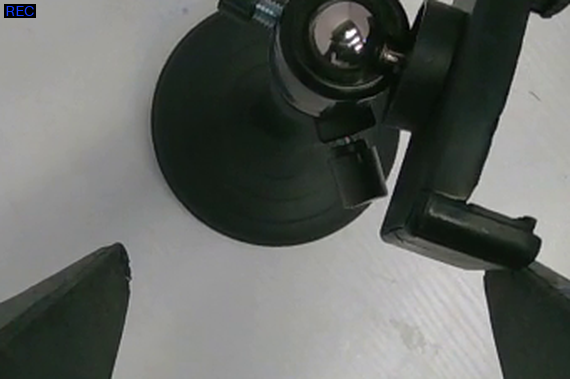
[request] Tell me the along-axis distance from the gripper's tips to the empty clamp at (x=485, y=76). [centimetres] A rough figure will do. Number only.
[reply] 1
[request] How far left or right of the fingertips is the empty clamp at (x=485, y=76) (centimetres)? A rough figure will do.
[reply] 3 to the right
